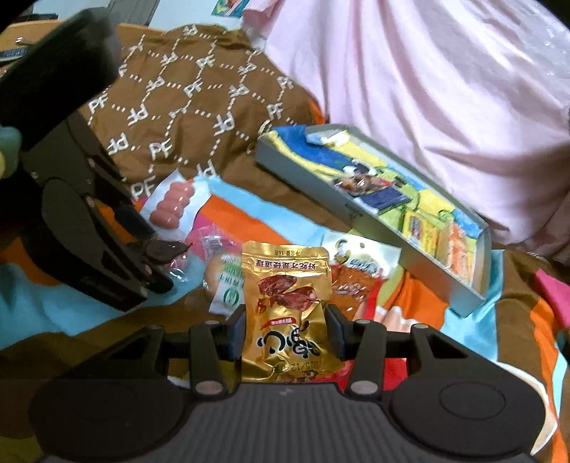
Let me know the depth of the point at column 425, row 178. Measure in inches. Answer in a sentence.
The estimated depth of the point at column 425, row 178 from the camera is 17.2 inches.
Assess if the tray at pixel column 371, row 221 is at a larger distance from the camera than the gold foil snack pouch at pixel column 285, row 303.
Yes
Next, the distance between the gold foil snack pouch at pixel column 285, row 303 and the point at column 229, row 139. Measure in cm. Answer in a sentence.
distance from the gold foil snack pouch at pixel column 285, row 303 to the point at column 229, row 139 is roughly 28.7 centimetres
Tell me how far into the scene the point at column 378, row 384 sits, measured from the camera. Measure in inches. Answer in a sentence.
The z-distance from the camera to the point at column 378, row 384 is 2.2 inches.
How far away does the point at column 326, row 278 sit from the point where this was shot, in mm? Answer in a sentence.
In this image, the depth of the point at column 326, row 278 is roughly 156 millimetres.
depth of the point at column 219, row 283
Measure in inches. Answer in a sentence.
The distance from the camera to the point at column 219, row 283 is 8.7 inches.
